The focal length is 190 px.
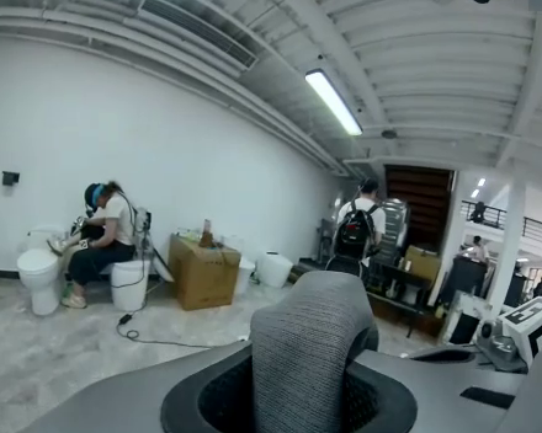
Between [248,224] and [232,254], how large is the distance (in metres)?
1.097

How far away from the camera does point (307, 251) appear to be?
427.3 centimetres

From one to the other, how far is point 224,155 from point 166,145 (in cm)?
78.4

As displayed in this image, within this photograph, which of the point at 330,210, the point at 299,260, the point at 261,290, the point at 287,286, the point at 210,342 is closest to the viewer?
the point at 210,342

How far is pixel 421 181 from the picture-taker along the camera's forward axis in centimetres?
298.8

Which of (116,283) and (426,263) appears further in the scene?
(426,263)

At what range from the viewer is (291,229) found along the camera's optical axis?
374.0 cm

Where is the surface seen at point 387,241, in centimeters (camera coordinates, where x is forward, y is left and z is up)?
(291.1, -205.2, -39.0)

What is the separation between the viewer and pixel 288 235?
12.197ft

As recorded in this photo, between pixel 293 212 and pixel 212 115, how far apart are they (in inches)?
87.91

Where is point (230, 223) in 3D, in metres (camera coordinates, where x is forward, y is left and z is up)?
(2.784, 0.603, -0.094)

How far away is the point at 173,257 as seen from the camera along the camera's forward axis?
6.690 feet

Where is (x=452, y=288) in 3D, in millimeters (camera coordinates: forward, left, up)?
(2024, -2882, -1016)

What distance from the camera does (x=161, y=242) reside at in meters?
2.129

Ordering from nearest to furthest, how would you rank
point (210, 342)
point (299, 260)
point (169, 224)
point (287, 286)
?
1. point (210, 342)
2. point (169, 224)
3. point (287, 286)
4. point (299, 260)

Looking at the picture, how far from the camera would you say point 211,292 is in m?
1.791

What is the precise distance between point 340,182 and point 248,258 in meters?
3.326

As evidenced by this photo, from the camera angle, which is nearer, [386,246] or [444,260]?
[444,260]

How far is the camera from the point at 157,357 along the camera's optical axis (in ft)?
3.086

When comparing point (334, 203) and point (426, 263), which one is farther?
point (334, 203)

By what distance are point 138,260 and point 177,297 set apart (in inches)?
24.27

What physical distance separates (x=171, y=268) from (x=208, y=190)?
112.6 cm

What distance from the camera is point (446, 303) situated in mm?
1982
